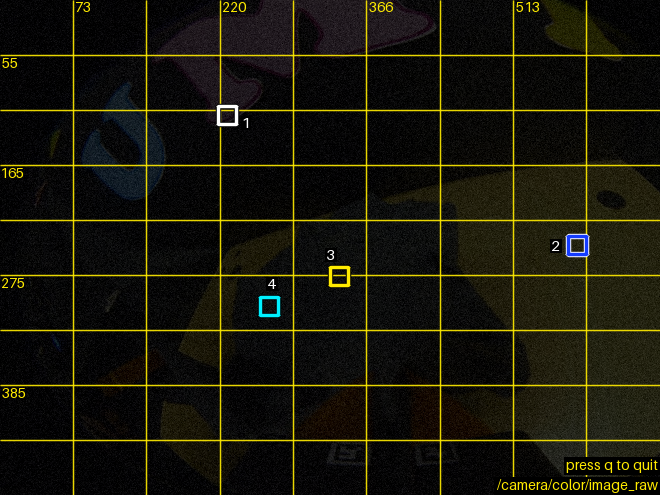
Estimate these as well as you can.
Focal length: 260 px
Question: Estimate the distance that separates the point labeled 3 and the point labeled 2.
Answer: 355 millimetres

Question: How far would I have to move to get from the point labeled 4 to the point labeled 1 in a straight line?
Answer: 357 millimetres

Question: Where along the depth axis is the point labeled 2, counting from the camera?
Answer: 201 millimetres

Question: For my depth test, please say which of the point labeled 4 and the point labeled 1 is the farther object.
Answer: the point labeled 4

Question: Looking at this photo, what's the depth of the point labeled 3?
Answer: 394 millimetres

